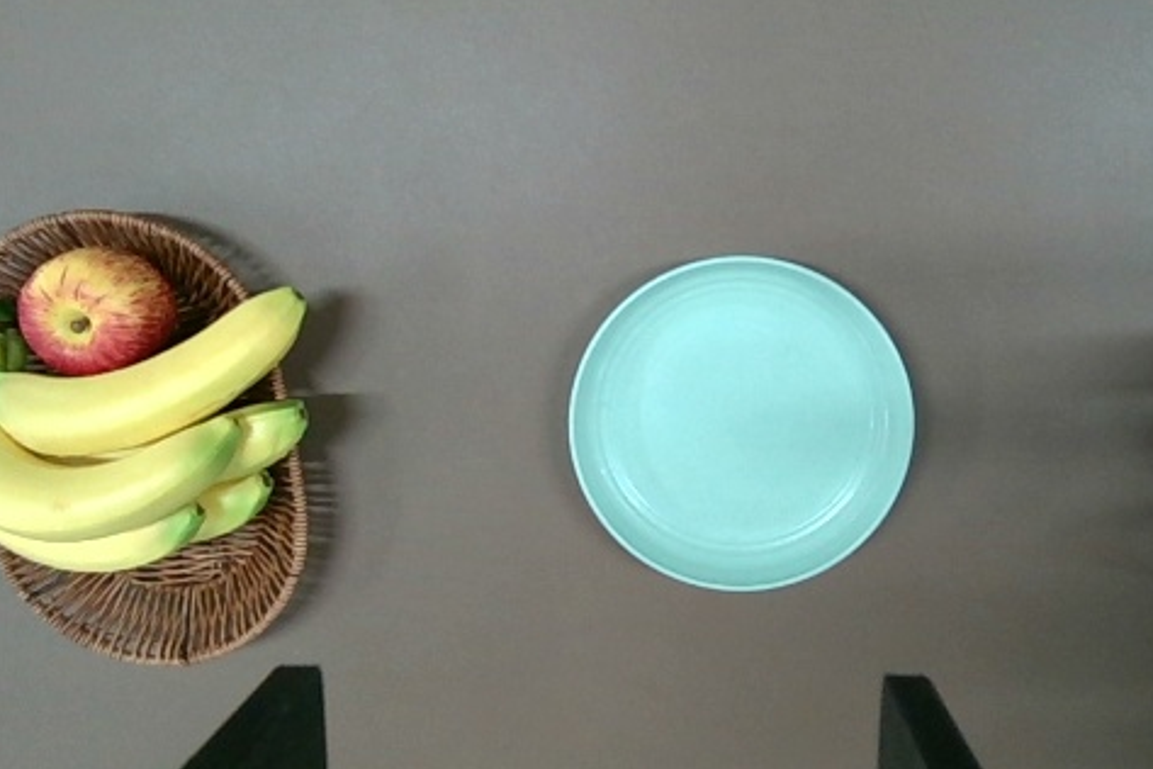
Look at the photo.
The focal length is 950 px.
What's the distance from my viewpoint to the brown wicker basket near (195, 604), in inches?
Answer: about 23.4 in
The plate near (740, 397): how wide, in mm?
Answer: about 199 mm
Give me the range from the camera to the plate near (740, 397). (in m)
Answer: about 0.562 m
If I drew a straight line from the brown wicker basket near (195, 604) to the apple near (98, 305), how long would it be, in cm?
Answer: about 20.5 cm
